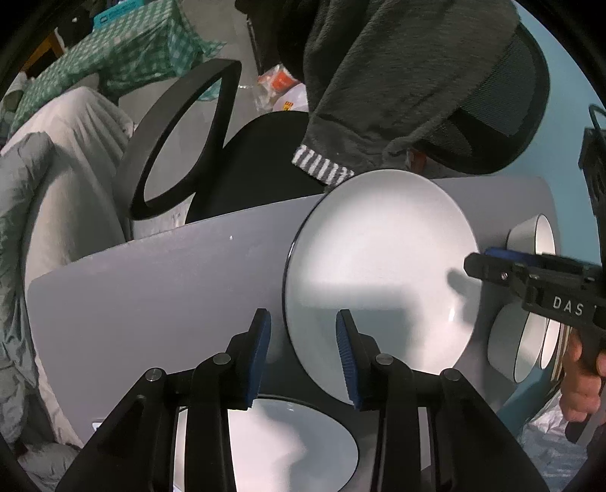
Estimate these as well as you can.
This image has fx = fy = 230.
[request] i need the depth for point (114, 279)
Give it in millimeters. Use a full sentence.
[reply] Point (114, 279) sits 139 mm from the camera.
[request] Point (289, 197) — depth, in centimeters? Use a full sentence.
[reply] The distance from the camera to point (289, 197) is 40.9 cm.
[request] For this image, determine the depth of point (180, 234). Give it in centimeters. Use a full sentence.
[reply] The camera sees point (180, 234) at a depth of 15.3 cm.
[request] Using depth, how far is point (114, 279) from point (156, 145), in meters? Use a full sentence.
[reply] The distance separating point (114, 279) and point (156, 145) is roughly 0.168 m.
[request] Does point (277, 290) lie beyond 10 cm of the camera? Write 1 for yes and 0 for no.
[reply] 1
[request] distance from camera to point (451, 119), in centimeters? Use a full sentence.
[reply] Point (451, 119) has a depth from the camera of 30.3 cm.
